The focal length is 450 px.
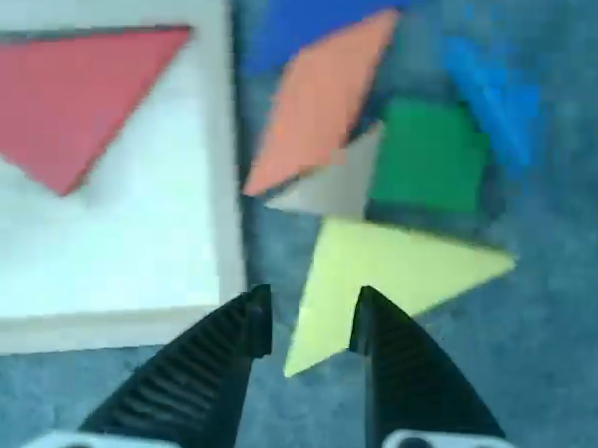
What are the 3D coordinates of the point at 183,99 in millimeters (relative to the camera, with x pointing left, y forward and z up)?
(37, 144, 40)

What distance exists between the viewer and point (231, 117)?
14.5 centimetres

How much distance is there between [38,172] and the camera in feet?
0.488

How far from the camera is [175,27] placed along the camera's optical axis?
137 mm

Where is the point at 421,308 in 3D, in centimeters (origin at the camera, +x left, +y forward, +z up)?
(-4.4, 15.9, -3.0)

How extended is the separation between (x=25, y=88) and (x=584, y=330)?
0.214 metres

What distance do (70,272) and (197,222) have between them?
5.3cm

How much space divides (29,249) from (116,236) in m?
0.033

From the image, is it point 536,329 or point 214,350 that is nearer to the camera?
point 214,350

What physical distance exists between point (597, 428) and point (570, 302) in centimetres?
6.5

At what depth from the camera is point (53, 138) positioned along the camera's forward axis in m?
0.146

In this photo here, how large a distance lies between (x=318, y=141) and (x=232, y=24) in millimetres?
45

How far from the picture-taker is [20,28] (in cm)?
13.7

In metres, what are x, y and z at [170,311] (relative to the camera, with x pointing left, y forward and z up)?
(0.048, 0.170, -0.033)

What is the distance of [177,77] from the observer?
14.2 centimetres

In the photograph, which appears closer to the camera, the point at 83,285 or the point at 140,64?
the point at 140,64

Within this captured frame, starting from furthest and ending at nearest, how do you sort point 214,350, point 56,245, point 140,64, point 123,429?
1. point 56,245
2. point 140,64
3. point 214,350
4. point 123,429

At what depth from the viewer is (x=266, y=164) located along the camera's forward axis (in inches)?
5.86

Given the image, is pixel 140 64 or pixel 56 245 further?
pixel 56 245

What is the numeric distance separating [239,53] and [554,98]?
10.4 cm

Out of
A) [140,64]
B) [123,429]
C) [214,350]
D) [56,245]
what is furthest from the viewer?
[56,245]

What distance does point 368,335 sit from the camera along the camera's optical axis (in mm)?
110

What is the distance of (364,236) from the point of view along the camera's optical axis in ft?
0.503
